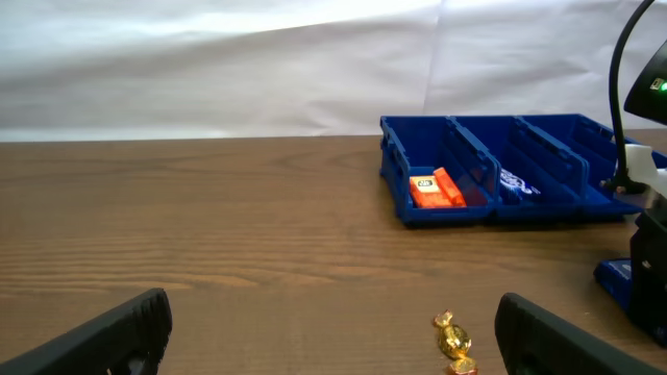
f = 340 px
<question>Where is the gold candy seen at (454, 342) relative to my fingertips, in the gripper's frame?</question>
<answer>right 9.2 centimeters, down 14.7 centimeters, forward 11.3 centimeters</answer>
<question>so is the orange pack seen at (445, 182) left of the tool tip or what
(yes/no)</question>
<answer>no</answer>
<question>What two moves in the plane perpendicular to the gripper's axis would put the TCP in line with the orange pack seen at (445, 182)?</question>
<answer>right 12.3 centimeters, down 10.0 centimeters</answer>
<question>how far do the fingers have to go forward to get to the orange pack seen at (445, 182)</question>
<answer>30.1 centimeters</answer>
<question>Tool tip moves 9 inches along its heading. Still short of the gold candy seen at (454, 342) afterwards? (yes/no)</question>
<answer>no</answer>
